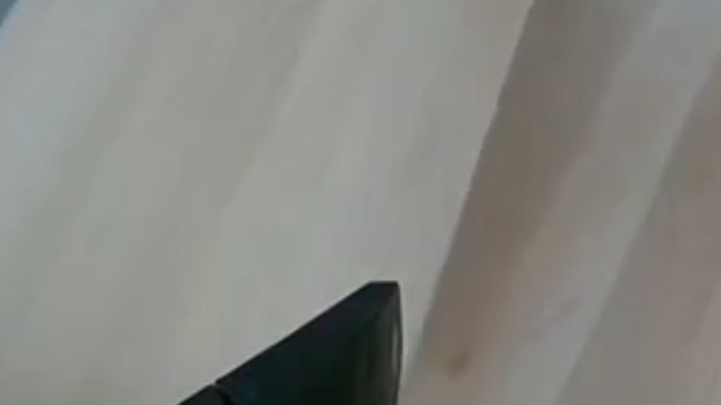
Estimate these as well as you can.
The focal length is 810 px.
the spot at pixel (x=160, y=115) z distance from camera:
0.308m
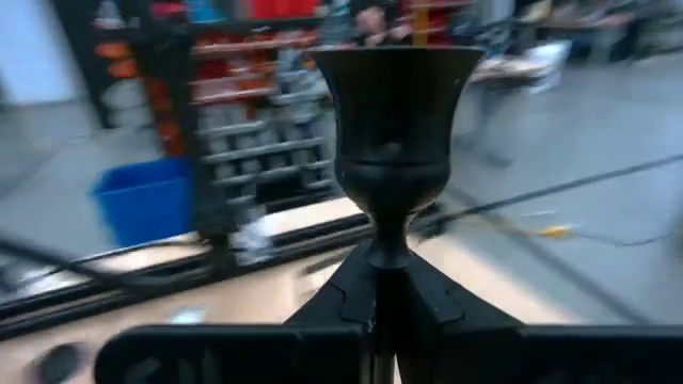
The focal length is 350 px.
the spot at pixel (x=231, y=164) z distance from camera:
2.200m
